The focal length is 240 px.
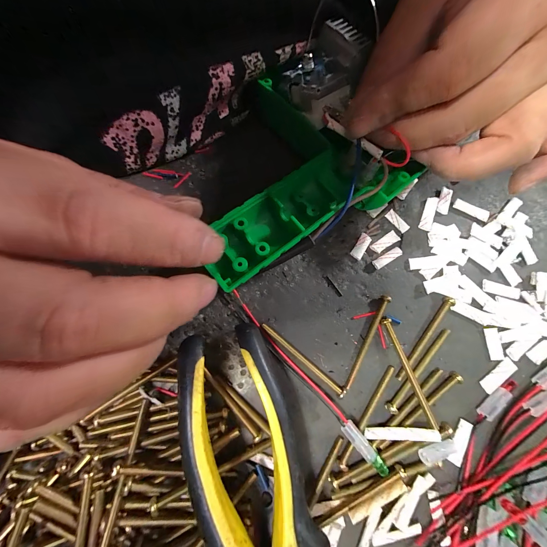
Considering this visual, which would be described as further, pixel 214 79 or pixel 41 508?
pixel 214 79

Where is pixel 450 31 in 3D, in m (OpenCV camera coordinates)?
(0.066, -0.090, 0.090)

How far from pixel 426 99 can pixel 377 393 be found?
0.141 meters

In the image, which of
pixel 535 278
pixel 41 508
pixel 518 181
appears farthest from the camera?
pixel 535 278

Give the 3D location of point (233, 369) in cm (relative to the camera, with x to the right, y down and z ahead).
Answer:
(-2.2, 5.2, 13.2)

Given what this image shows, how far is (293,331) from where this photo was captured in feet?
0.454

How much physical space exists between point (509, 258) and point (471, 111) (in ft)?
0.321

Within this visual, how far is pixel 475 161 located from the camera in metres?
0.113

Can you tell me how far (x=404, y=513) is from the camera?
0.372 ft

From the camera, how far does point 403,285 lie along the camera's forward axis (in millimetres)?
149

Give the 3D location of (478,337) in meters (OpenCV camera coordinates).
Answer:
(0.119, 0.037, 0.141)

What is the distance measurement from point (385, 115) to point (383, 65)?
0.032 m

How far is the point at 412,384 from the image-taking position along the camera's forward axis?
0.128 metres

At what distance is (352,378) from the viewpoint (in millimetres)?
132

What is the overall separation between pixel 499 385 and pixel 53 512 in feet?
0.713

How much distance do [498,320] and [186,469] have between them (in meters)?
0.177

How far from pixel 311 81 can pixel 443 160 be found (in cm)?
8.9

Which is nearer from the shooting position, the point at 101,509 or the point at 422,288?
the point at 101,509

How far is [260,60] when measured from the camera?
145 mm

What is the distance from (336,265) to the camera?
151 mm

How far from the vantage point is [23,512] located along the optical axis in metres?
0.095

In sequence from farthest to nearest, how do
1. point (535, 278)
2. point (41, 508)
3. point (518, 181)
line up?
point (535, 278)
point (518, 181)
point (41, 508)

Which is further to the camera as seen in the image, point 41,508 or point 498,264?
point 498,264
